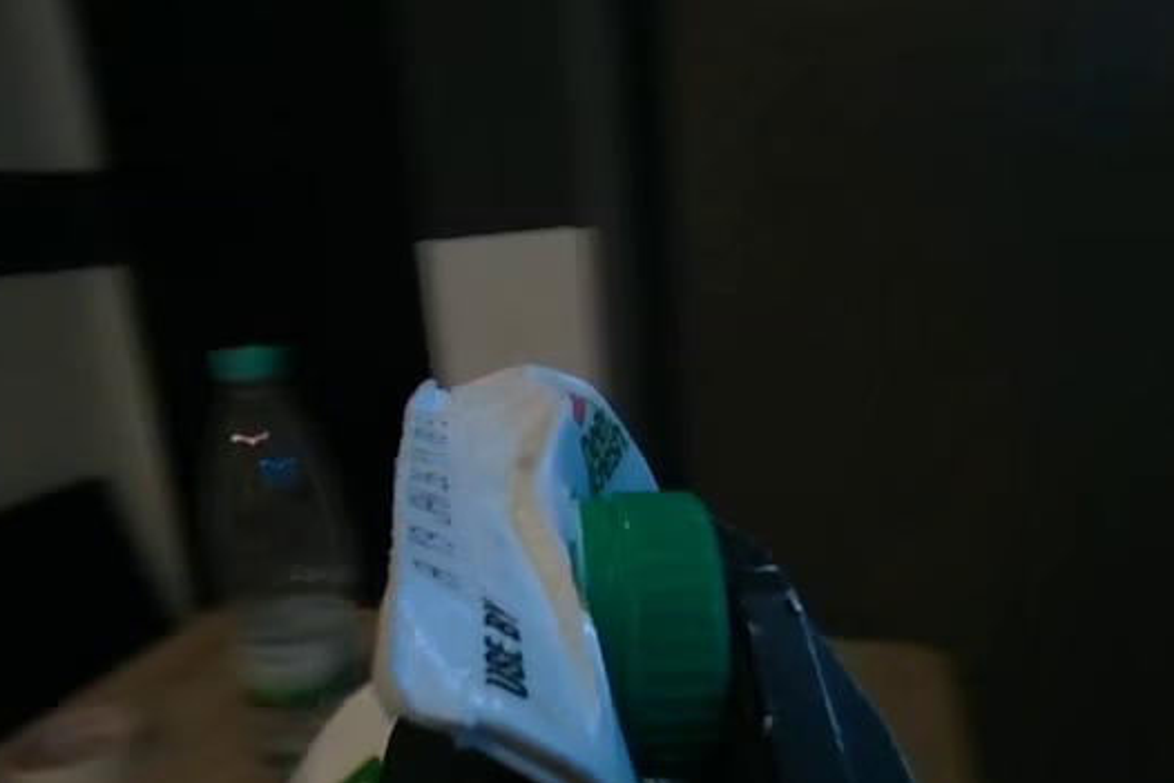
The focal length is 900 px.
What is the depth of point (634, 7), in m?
0.830
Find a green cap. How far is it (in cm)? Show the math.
Position in the image: (650, 621)
Opposite edges: (647, 495), (673, 775)
Size in the image = √((673 - 647)² + (775 - 495)²) = 281 px
Actual size ≈ 2.4 cm
Depth = focal length · actual size / size in the image = 900 · 2.4 / 281 = 7.7 cm
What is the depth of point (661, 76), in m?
0.832
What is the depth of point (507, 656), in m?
0.066
